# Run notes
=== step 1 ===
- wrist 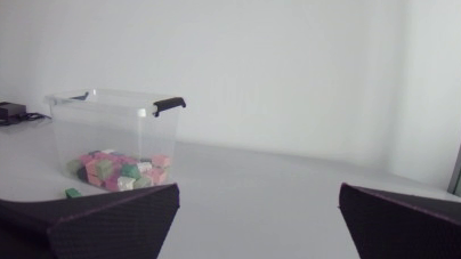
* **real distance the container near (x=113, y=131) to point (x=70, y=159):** 0.166 m
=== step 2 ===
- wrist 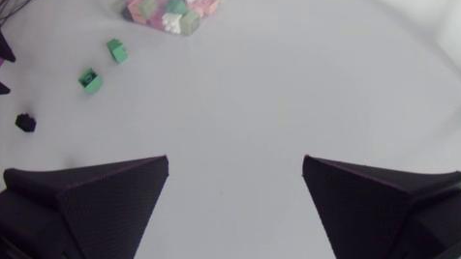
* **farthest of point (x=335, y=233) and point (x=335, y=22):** Point (x=335, y=22)
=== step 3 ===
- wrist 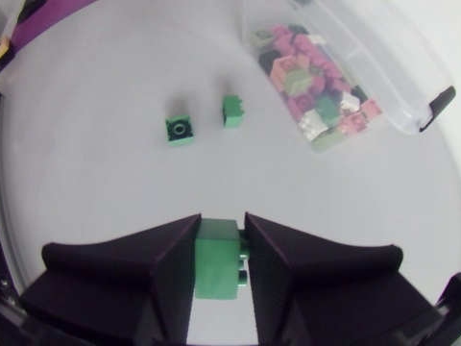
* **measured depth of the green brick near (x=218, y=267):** 0.091 m
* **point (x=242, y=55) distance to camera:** 0.319 m
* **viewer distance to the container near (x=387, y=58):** 0.224 m
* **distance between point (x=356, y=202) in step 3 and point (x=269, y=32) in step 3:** 0.262 m
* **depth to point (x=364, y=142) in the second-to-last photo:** 0.271 m
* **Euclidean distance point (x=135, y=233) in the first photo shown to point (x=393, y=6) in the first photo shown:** 0.896 m
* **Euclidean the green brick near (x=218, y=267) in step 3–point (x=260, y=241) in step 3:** 0.029 m
